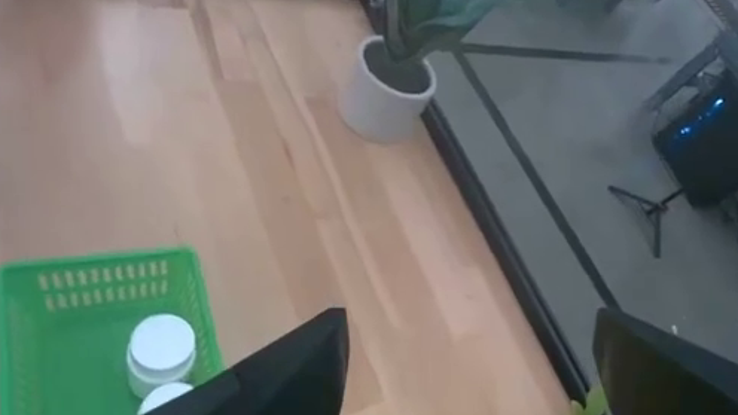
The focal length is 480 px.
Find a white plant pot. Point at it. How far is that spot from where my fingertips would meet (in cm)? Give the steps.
Where the fingertips would meet: at (465, 340), depth ≈ 10.9 cm
White plant pot: at (380, 110), depth ≈ 52.7 cm
Forward = object depth − fingertip depth = 52.7 − 10.9 = 41.8 cm
Right of the fingertips ≈ -5.3 cm
Down from the fingertips ≈ -18.0 cm
Straight-line distance = √(forward² + right² + down²) = √(41.8² + (-5.3)² + (-18.0)²) = 45.8 cm
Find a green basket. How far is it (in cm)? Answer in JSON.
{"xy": [72, 302], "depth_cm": 33.9}
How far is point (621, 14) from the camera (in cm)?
364.9
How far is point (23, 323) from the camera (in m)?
0.307
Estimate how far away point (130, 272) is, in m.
0.334
